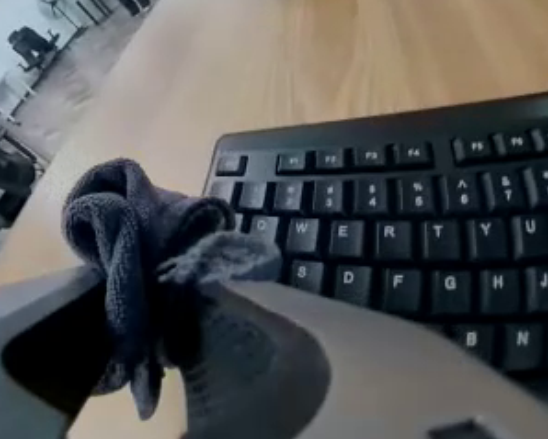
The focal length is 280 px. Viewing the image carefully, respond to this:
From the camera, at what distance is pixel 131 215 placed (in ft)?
0.251

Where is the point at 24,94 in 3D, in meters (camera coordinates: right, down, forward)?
(-4.198, -1.981, 3.107)

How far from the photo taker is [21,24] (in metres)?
2.555

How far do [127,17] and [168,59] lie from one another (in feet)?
13.969

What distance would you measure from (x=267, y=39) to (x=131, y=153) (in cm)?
18.2

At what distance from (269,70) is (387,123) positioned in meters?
0.126

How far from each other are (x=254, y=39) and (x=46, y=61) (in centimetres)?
556.7

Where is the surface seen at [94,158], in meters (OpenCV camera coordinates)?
(-0.201, -0.061, 0.268)

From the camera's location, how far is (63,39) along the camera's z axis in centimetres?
341.2

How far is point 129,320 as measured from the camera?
81 millimetres

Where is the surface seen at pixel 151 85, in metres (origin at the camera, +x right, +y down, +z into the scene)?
(-0.142, -0.162, 0.291)

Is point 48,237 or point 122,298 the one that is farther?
point 48,237

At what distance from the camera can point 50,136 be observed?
2195 mm

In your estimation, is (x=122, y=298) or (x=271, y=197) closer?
(x=122, y=298)

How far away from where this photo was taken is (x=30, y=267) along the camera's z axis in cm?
22.7

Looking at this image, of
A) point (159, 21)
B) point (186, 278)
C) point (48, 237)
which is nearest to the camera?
point (186, 278)

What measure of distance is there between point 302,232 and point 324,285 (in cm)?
2.6

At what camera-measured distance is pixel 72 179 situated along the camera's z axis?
0.268m

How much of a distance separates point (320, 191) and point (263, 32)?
0.206m

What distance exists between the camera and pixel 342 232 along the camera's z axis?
0.135m

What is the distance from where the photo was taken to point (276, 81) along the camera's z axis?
0.712ft

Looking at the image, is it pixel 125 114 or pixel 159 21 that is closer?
pixel 125 114

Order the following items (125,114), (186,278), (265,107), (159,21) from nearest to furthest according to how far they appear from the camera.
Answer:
(186,278), (265,107), (125,114), (159,21)
